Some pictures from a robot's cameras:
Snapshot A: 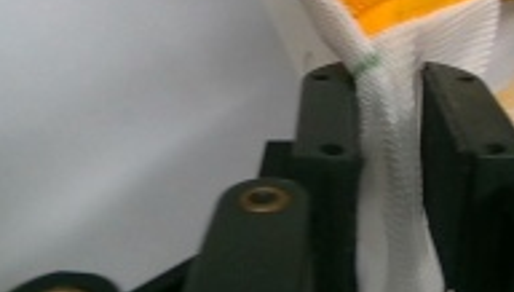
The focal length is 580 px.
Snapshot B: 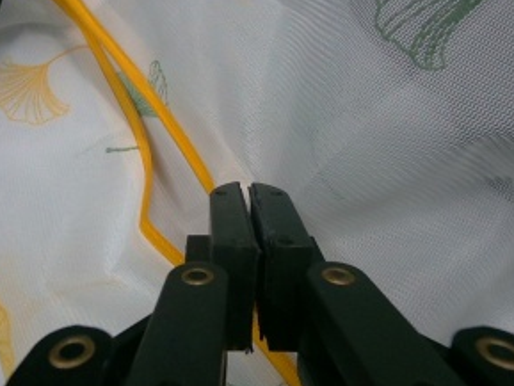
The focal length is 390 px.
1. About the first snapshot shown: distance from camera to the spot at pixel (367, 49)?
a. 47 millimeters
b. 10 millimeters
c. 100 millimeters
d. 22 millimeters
c. 100 millimeters
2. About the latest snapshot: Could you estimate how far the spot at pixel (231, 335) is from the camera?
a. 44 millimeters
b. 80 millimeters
b. 80 millimeters
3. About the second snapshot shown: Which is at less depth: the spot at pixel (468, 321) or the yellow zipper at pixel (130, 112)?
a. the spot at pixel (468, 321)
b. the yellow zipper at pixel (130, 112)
a. the spot at pixel (468, 321)
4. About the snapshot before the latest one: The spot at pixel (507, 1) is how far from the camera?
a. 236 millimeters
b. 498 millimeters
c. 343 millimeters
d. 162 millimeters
d. 162 millimeters
